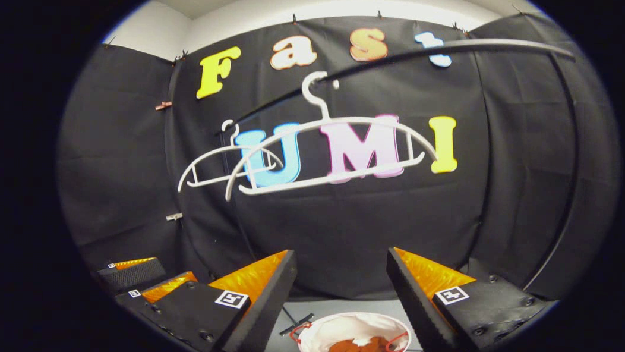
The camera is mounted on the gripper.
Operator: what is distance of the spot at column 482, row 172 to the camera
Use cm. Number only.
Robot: 73.8
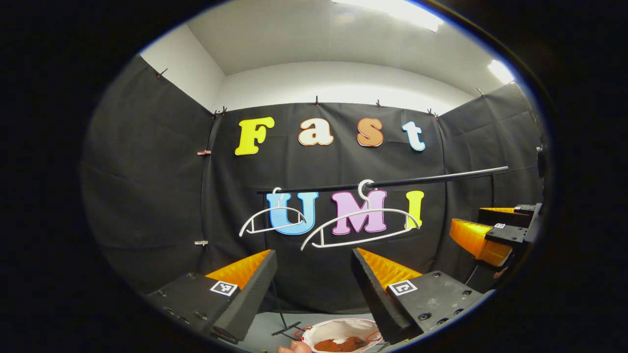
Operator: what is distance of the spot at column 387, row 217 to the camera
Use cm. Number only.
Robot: 89.1
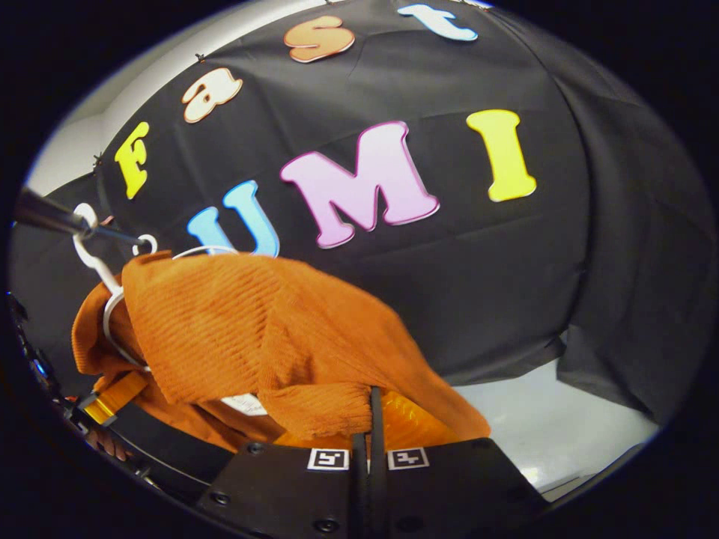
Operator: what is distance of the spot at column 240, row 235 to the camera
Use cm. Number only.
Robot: 67.9
